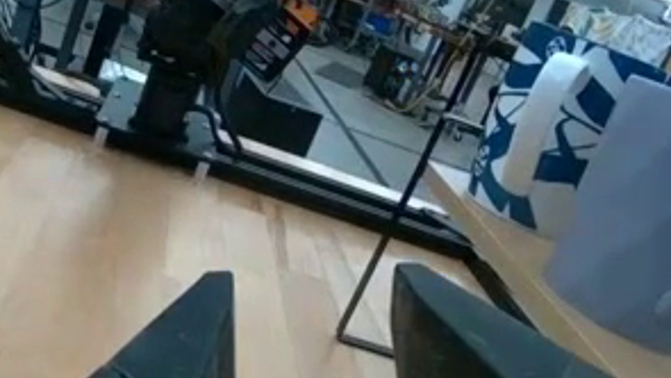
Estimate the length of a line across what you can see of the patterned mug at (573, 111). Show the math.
Actual size ≈ 10.2 cm
Endpoints: (526, 227), (600, 49)
Size in the image = √((600 - 526)² + (227 - 49)²) = 193 px
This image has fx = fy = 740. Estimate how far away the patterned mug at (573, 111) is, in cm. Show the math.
Distance from the camera = focal length · actual size / size in the image = 740 · 10.2 / 193 = 39.1 cm
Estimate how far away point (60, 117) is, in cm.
75.7
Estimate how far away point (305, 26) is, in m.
0.605
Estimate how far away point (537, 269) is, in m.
0.358
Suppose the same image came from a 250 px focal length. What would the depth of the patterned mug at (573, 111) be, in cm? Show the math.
Distance from the camera = focal length · actual size / size in the image = 250 · 10.2 / 193 = 13.2 cm
